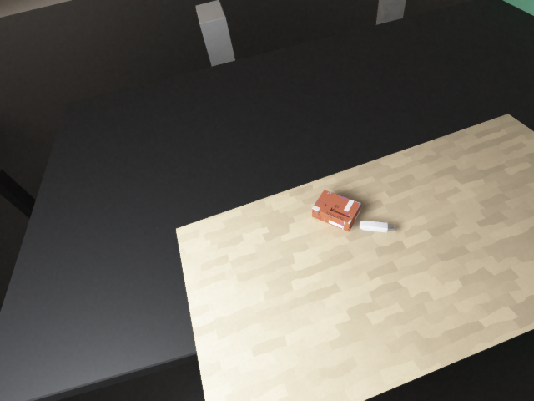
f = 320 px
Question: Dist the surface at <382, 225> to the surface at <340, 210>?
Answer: 2.6 inches.

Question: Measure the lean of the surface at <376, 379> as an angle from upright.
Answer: 90 deg.

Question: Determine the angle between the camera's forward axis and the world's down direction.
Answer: 40 deg.

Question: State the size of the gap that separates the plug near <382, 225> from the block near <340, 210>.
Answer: 0.3 inches.

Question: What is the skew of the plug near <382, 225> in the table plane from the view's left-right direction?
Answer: 13 deg.

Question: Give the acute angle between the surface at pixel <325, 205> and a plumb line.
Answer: 90 deg.

